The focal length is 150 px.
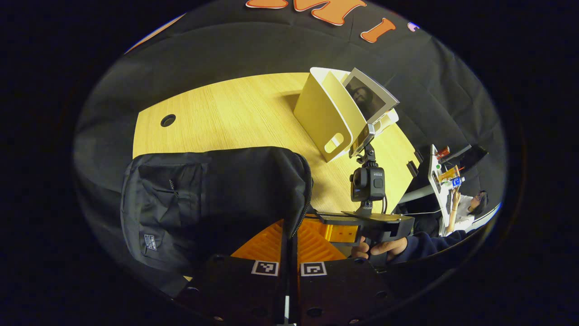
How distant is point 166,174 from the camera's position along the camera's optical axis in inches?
9.21

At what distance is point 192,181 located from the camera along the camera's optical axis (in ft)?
0.835

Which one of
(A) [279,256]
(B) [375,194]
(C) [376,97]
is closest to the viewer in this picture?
(A) [279,256]

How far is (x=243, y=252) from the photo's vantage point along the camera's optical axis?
80mm

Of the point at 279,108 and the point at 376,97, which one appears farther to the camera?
the point at 279,108

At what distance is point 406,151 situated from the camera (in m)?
0.582

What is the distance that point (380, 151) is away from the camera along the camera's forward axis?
19.78 inches

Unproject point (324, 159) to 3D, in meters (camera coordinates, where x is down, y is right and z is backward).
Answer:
(-0.024, 0.106, -0.407)

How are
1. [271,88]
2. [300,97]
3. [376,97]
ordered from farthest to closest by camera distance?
[271,88], [300,97], [376,97]

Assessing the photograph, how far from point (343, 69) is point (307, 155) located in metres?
0.691

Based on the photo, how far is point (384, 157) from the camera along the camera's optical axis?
1.629ft

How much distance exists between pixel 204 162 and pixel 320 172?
29.2 cm

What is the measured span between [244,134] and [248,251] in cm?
34.6

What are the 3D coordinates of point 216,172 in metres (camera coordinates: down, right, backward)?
(0.012, -0.145, -0.269)

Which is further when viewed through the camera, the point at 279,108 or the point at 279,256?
the point at 279,108

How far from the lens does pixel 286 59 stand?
17.79 inches

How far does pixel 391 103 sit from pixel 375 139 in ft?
0.952

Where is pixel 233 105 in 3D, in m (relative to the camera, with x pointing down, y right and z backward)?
(-0.223, -0.173, -0.402)

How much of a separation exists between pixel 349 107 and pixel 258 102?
0.287m

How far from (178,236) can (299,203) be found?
10.50 inches

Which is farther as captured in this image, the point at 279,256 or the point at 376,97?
the point at 376,97

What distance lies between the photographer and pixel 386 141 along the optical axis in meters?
0.547

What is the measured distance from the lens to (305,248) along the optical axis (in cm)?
8.9
